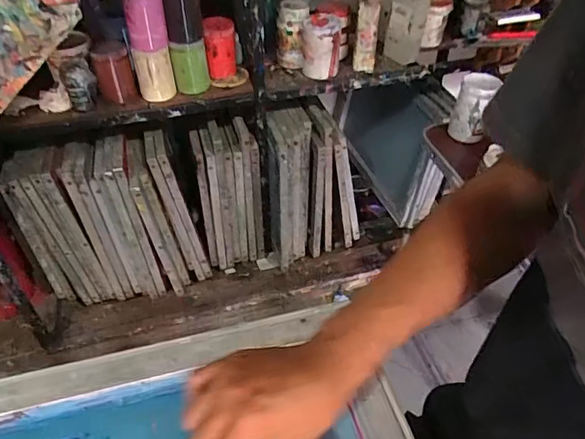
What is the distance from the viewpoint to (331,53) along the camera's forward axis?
4.359ft

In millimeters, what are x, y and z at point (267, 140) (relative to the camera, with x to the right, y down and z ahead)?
(-77, -242, 1446)

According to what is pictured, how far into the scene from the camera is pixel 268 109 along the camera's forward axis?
1.420m

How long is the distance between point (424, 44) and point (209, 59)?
69.4 cm

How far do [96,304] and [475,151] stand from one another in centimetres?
129.3

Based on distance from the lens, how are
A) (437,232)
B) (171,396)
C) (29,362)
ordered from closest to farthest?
(437,232), (171,396), (29,362)

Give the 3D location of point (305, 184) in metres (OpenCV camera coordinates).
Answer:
(0.041, -0.115, 1.525)

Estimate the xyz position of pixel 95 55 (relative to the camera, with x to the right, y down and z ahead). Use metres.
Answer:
(-0.499, -0.416, 1.191)

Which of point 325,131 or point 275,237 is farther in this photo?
point 275,237

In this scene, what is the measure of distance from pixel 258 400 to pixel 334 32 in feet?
3.857

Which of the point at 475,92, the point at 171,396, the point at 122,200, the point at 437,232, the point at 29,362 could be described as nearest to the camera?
the point at 437,232

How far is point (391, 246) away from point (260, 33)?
0.916 m

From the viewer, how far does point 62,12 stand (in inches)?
34.24

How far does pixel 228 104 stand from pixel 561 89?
0.831m

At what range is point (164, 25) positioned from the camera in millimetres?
1142

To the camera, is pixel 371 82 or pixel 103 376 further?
pixel 371 82

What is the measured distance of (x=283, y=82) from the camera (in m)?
1.391

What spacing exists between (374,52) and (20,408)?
1.245 m

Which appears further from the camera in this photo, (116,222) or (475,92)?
(116,222)

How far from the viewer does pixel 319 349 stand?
14.55 inches

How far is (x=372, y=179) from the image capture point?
2.159 metres

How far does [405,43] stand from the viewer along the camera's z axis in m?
1.417

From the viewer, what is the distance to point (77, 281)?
155.1cm
